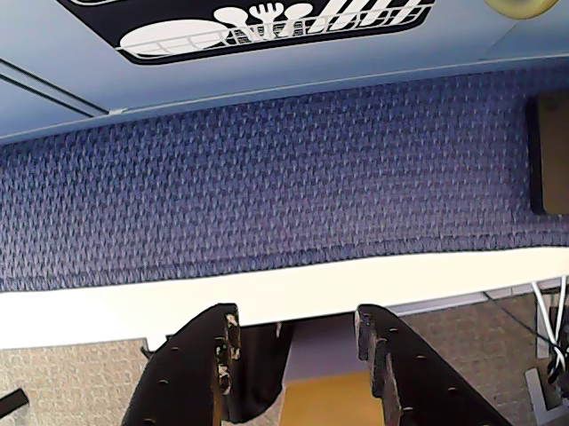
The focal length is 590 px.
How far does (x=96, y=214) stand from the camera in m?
0.365

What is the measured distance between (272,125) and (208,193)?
58 mm

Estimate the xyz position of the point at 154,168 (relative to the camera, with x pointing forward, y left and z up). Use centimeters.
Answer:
(35.9, 9.3, 2.6)

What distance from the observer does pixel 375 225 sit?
360 millimetres

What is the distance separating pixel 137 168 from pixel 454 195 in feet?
0.647

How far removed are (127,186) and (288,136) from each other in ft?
0.347

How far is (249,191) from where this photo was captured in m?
0.359

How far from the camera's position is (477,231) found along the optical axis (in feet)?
1.181

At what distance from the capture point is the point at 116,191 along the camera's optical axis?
36.2cm

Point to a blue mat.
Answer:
(266, 177)

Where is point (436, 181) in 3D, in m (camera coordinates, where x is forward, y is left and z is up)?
(0.356, -0.080, 0.018)

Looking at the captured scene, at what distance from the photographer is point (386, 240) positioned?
0.362 metres

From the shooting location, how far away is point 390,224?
360 mm

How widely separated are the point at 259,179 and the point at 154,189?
0.066 metres

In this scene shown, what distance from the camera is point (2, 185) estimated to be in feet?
1.196
